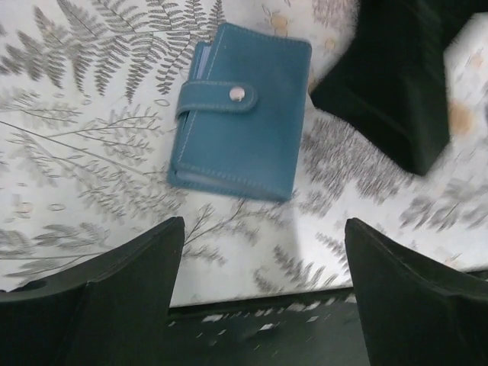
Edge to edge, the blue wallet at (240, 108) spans 0.078 m.
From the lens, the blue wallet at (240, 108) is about 0.195 m away.
